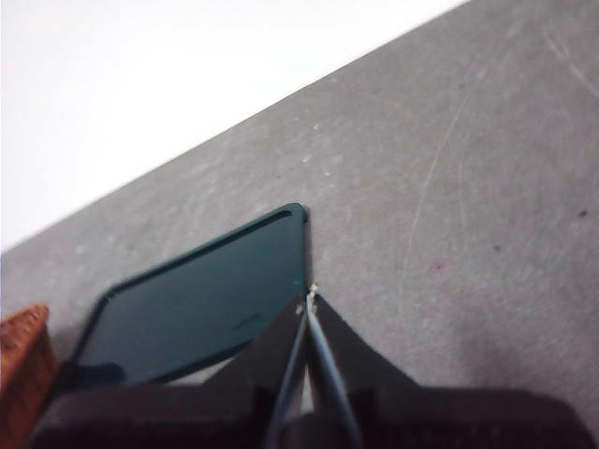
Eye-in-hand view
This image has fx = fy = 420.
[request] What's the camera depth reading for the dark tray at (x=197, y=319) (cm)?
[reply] 35.8 cm
